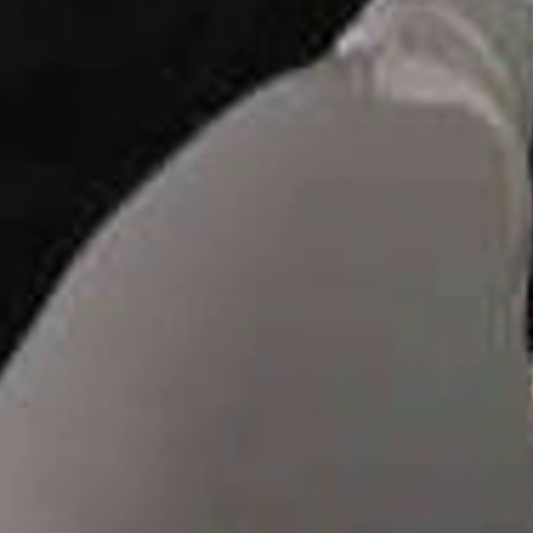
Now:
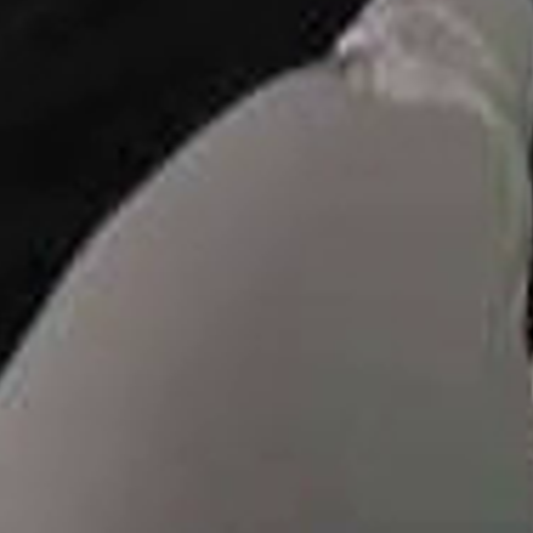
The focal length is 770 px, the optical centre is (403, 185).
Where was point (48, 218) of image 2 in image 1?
[34, 184]
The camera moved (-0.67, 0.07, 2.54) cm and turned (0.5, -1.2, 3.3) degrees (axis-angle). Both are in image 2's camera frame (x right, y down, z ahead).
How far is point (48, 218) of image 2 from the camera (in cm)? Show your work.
Same point in image 1: (34, 184)
Lens distortion: too large to triangulate
Depth by eye ≈ 88.7 cm
